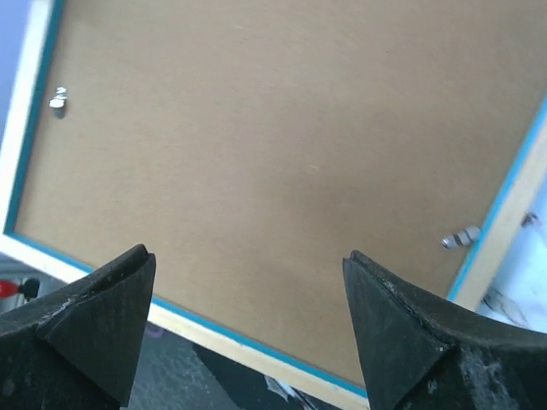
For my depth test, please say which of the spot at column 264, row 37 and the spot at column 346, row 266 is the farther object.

the spot at column 264, row 37

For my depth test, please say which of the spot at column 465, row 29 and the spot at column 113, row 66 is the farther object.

the spot at column 113, row 66

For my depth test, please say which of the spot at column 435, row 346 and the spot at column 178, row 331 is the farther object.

the spot at column 178, row 331

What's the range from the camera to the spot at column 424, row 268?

23.9 cm

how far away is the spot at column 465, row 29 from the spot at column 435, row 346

21.3 cm

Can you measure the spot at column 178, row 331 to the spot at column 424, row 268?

16.9 cm

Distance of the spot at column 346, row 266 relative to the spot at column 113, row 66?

21.2 cm

